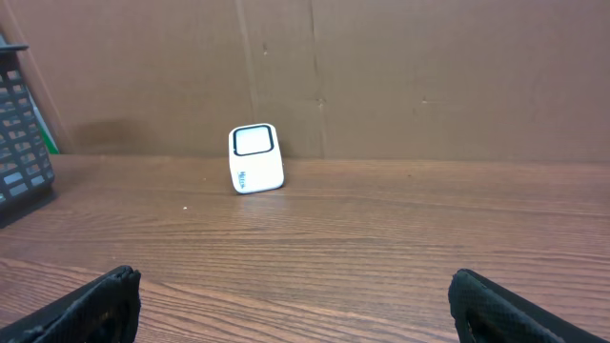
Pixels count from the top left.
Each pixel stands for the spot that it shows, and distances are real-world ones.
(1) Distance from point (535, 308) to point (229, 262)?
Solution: 361mm
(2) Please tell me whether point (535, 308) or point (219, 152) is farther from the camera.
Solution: point (219, 152)
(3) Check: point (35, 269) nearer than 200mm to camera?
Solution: no
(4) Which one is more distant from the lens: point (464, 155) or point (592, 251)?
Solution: point (464, 155)
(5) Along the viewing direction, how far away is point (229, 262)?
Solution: 388mm
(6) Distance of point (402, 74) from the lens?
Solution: 548mm
